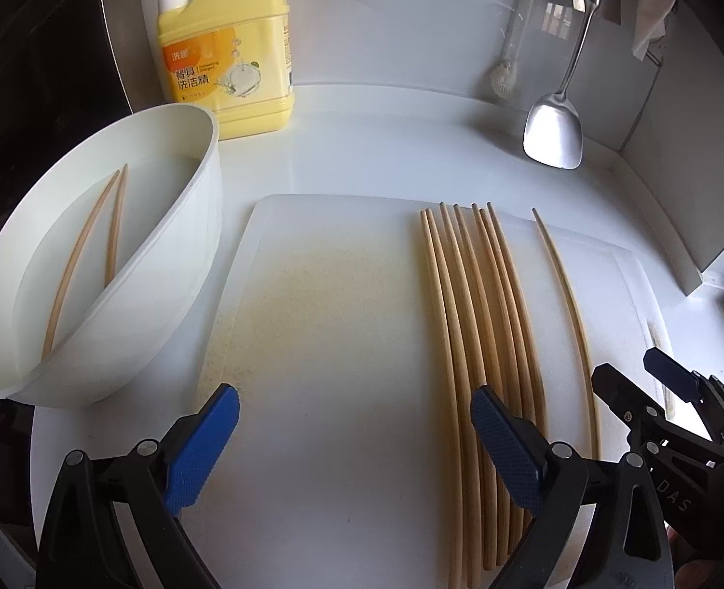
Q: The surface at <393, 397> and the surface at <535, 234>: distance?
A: Approximately 7.0 inches
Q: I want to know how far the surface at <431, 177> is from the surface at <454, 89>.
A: Approximately 7.2 inches
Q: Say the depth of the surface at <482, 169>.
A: Approximately 10.8 inches
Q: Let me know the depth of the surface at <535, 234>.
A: Approximately 8.3 inches
